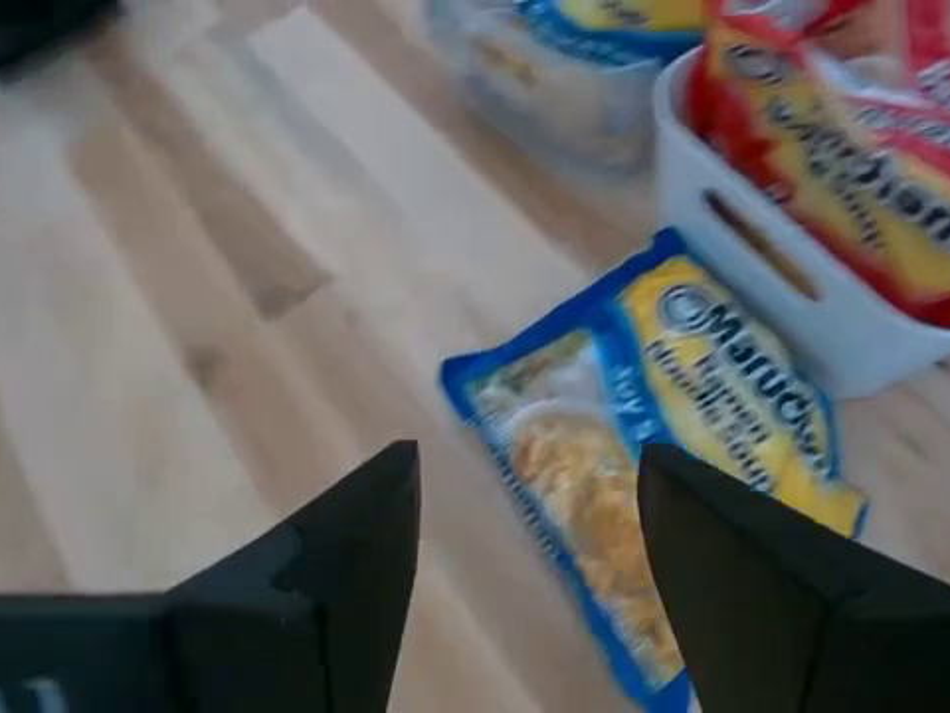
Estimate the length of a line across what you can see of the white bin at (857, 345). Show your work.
Real span ≈ 12.4 cm
Edges: (657, 128), (932, 363)
Span in pixels = sqrt((932 - 657)^2 + (363 - 128)^2) = 362 px
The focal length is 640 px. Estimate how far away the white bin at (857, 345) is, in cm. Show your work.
Distance = focal length * real span / span in pixels = 640 * 12.4 / 362 = 21.9 cm
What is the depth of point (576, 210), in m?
0.316
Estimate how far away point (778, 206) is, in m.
0.231
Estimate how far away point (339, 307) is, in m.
0.312
